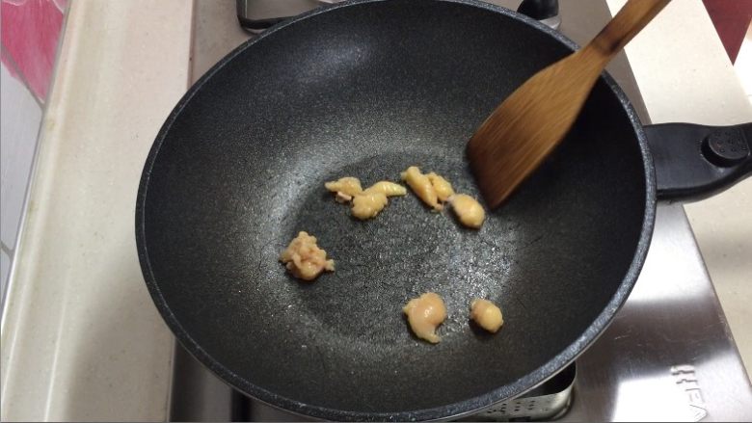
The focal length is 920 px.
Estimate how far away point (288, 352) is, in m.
0.495
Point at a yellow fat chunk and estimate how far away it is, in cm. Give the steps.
Pixel: (306, 257)
Edges: (287, 246), (333, 271)
Apparent span = √((333 − 287)² + (271 − 246)²) = 52 px
True span ≈ 3.0 cm
Depth = focal length × true span / apparent span = 920 × 3.0 / 52 = 53.1 cm
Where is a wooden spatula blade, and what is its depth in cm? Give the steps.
Pixel: (527, 126)
Edges: (479, 186), (581, 51)
Apparent span = √((581 − 479)² + (186 − 51)²) = 169 px
True span ≈ 9.6 cm
Depth = focal length × true span / apparent span = 920 × 9.6 / 169 = 52.3 cm
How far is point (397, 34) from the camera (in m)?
0.564
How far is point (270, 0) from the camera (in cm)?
61.3
